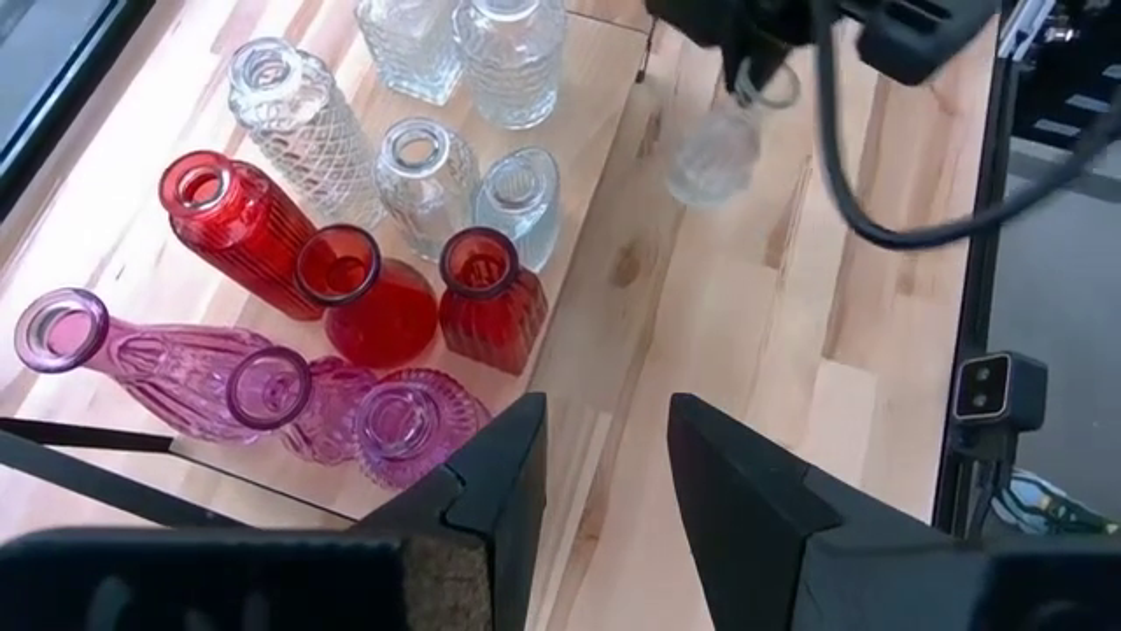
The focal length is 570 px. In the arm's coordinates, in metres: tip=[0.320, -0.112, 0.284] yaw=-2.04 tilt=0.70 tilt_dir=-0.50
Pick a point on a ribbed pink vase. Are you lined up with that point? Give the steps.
Ribbed pink vase: at (417, 418)
Spot straight below the gripper: (573, 495)
Gap right in the picture ≈ -0.070 m
Gap up in the picture ≈ 0.023 m
Picture right, in the arm's axes = (cos(yaw), sin(yaw)) = (cos(-2.04), sin(-2.04)) = (-0.452, -0.892)
Picture up, in the arm's axes = (-sin(yaw), cos(yaw)) = (0.892, -0.452)
Move = gap right · picture right + gap up · picture up = -0.070 · (-0.452, -0.892) + 0.023 · (0.892, -0.452) = (0.052, 0.052) m
Target = tip + move = (0.320, -0.112) + (0.052, 0.052) = (0.372, -0.060) m
Length of the move = √(0.052² + 0.052²) = 0.074 m
Lined up (within 0.02 m)? 0.074 ≥ 0.02, so no
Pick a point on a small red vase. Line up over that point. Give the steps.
Small red vase: at (375, 295)
Spot straight below the gripper: (573, 495)
Gap right in the picture ≈ -0.108 m
Gap up in the picture ≈ 0.096 m
Picture right, in the arm's axes = (cos(yaw), sin(yaw)) = (cos(-2.04), sin(-2.04)) = (-0.452, -0.892)
Picture up, in the arm's axes = (-sin(yaw), cos(yaw)) = (0.892, -0.452)
Move = gap right · picture right + gap up · picture up = -0.108 · (-0.452, -0.892) + 0.096 · (0.892, -0.452) = (0.134, 0.053) m
Target = tip + move = (0.320, -0.112) + (0.134, 0.053) = (0.454, -0.059) m
Length of the move = √(0.134² + 0.053²) = 0.144 m
Lined up to begin with (within 0.02 m)? 0.144 ≥ 0.02, so no
